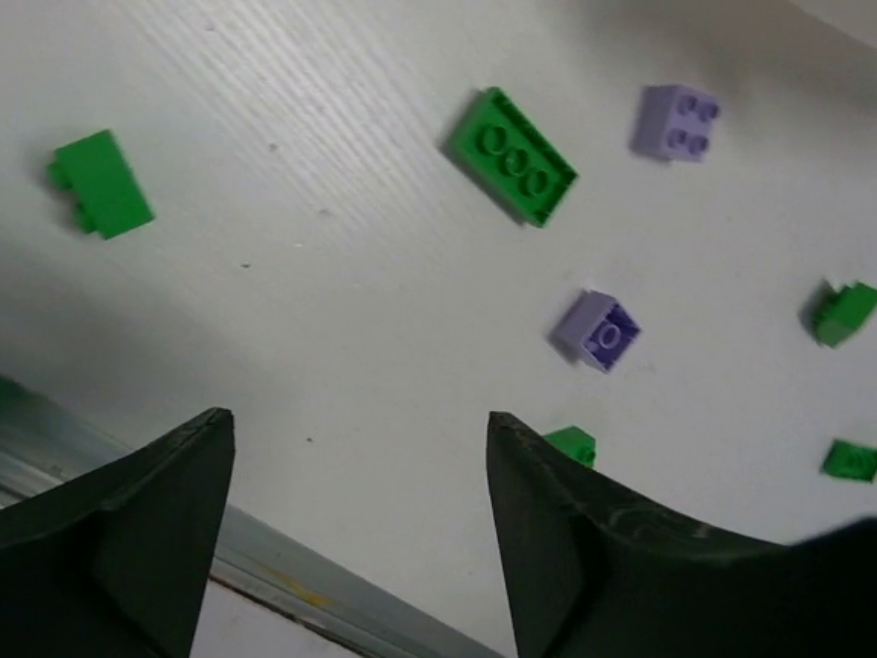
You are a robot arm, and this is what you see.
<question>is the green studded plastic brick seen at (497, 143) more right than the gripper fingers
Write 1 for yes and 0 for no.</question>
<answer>1</answer>
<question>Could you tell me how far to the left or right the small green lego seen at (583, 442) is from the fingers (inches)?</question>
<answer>From here, 4.9 inches right.</answer>
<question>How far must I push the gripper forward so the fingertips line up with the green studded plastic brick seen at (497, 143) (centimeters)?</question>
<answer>Roughly 16.7 centimeters ahead of the tips.</answer>
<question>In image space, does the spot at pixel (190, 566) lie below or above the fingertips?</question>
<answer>In the photo, the spot at pixel (190, 566) is below the fingertips.</answer>
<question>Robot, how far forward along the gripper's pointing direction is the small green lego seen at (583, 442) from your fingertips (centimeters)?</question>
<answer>Approx. 10.3 centimeters.</answer>
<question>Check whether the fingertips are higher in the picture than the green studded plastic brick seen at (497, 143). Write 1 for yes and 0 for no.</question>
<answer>0.</answer>
